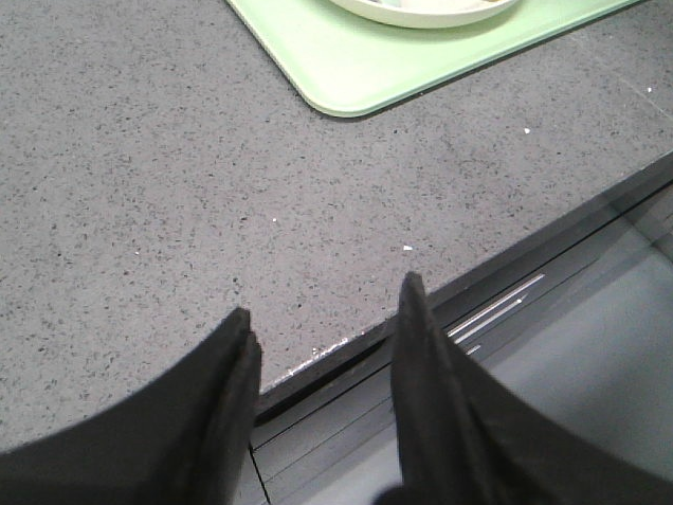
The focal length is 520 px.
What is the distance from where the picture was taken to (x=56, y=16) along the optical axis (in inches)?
15.61

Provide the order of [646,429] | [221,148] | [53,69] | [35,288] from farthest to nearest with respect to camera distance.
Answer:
1. [646,429]
2. [53,69]
3. [221,148]
4. [35,288]

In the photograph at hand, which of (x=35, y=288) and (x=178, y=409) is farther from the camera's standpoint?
(x=35, y=288)

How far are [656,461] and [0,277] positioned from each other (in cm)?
117.0

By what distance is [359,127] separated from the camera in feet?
1.18

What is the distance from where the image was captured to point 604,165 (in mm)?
359

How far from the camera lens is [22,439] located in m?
0.25

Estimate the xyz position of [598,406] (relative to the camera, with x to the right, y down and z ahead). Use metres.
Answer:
(0.535, 0.312, 1.083)

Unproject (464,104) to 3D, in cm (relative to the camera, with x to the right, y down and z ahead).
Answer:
(9.4, -10.9, 37.9)

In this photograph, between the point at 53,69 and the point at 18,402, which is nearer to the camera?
the point at 18,402

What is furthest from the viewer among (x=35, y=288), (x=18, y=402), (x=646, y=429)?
(x=646, y=429)

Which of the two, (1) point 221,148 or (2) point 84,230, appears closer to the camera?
(2) point 84,230

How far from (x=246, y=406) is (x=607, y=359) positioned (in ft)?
3.95

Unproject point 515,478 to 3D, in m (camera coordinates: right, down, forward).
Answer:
(0.023, 0.028, 0.067)

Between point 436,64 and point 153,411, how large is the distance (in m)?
0.37

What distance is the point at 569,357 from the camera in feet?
3.70

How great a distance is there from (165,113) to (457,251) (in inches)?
8.53

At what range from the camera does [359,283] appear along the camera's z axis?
0.30 metres

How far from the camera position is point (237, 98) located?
0.37 m

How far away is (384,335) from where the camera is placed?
0.31 m

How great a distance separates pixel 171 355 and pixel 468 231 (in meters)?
0.19

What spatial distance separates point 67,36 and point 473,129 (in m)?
0.31

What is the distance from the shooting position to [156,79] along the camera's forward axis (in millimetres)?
370
